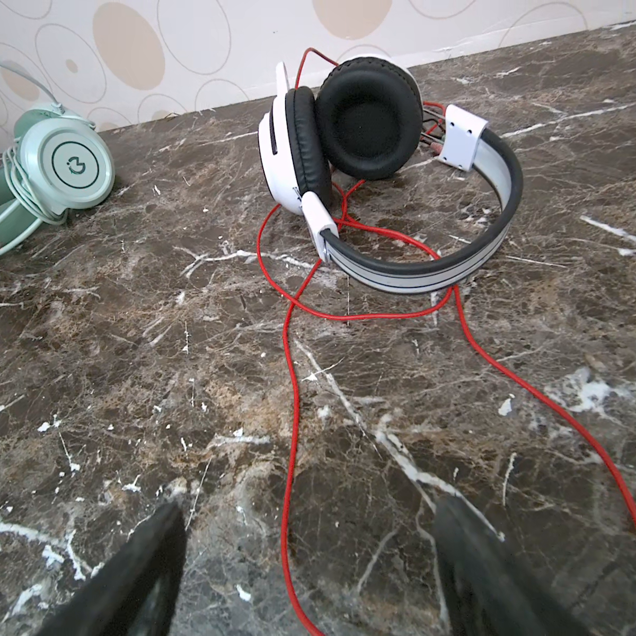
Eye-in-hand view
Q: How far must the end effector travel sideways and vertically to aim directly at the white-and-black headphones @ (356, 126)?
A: right: 0.045 m / up: 0.083 m
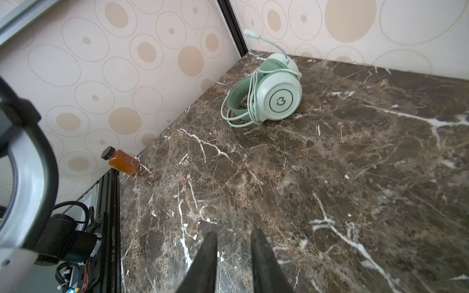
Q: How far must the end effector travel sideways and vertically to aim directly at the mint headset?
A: right: 0.079 m / up: 0.035 m
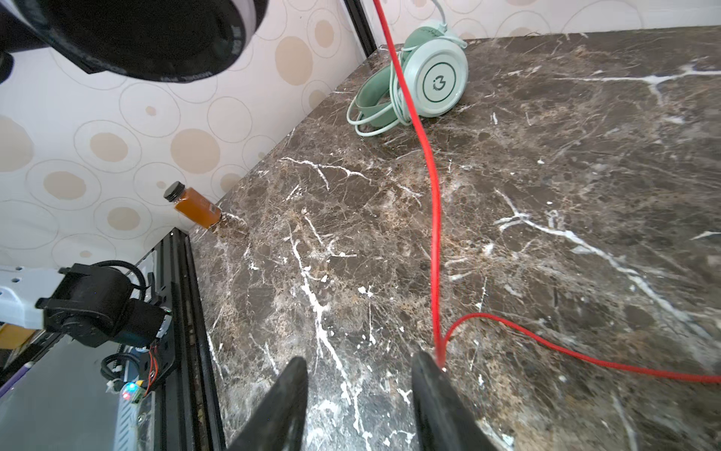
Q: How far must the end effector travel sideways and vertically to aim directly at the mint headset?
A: right: 0.112 m / up: 0.115 m
